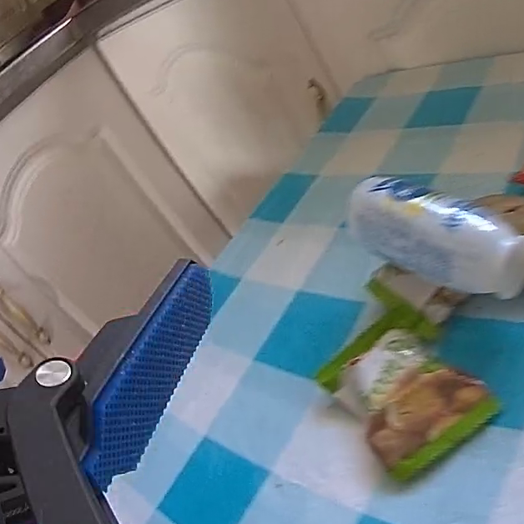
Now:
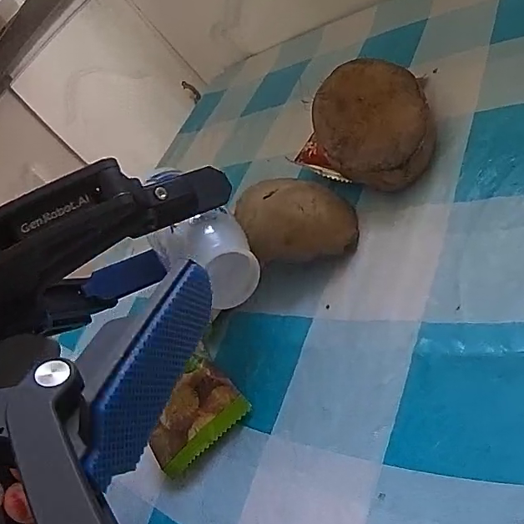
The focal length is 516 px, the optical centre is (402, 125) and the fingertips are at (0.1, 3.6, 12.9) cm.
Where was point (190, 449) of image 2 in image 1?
[431, 449]
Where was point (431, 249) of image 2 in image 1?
out of view
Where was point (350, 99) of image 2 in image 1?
out of view
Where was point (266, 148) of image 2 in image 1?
[452, 163]
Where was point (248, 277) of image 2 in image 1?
[516, 282]
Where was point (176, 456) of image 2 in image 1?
[412, 457]
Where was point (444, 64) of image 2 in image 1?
out of view
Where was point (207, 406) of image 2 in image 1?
[451, 406]
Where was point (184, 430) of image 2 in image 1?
[423, 430]
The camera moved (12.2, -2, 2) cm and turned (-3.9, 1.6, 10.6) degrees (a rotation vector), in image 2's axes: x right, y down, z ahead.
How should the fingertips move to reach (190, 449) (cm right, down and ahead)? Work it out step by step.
Match in image 1: (431, 449)
Lens distortion: too large to triangulate
Depth ≈ 17.7 cm
Right of the camera ≈ -9.2 cm
Down from the camera ≈ 14.0 cm
From the fingertips = (right, down, depth) − fingertips = (-9.2, 14.0, 17.7) − (0.1, 3.6, 12.9) = (-9.3, 10.4, 4.8) cm
Would the fingertips close on that exact spot? no
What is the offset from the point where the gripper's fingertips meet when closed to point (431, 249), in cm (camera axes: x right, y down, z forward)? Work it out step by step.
Match in image 1: out of view, so can't triangulate
Depth ≈ 21.0 cm
Right of the camera = (x − centre x) × depth / focal length = (431 − 402) × 21.0 / 516 = 1.2 cm
Down from the camera = (y − centre y) × depth / focal length = (249 − 125) × 21.0 / 516 = 5.0 cm
From the fingertips = (right, down, depth) − fingertips = (1.2, 5.0, 21.0) − (0.1, 3.6, 12.9) = (1.1, 1.4, 8.1) cm
Would the fingertips close on that exact spot? no
